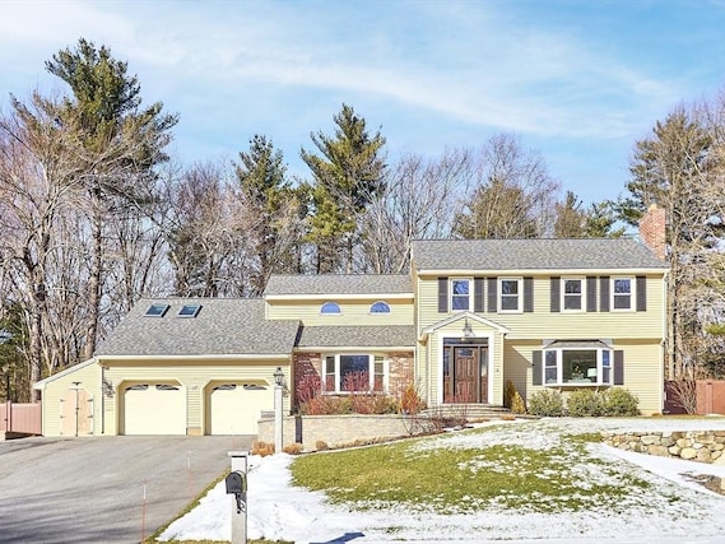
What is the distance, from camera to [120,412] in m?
30.3

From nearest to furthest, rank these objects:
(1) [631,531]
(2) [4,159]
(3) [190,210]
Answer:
(1) [631,531] → (2) [4,159] → (3) [190,210]

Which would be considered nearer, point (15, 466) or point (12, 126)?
point (15, 466)

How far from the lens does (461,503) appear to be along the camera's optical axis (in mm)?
14916

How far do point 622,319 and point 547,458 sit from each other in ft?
44.9

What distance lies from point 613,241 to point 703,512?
770 inches

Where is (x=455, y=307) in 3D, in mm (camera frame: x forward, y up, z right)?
(30268, -1267, 3303)

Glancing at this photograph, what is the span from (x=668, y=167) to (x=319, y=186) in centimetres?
1841

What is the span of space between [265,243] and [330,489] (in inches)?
1241

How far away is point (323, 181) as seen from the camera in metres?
48.5

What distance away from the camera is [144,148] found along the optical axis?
41.8 metres

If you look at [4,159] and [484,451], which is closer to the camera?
[484,451]

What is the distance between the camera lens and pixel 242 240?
45.8 metres

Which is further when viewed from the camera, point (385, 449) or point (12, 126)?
point (12, 126)

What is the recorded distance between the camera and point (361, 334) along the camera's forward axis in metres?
32.0

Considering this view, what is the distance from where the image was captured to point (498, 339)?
29.1 meters

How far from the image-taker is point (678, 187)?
41.8m

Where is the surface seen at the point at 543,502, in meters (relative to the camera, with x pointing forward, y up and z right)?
(14.80, -4.00, 3.14)

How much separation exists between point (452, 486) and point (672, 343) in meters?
29.4

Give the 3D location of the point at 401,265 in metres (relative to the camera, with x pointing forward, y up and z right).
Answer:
(45.52, 0.34, 2.11)

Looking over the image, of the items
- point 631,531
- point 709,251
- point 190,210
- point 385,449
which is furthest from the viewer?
point 190,210

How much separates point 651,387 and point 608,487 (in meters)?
15.4

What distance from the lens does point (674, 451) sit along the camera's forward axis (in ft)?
61.0
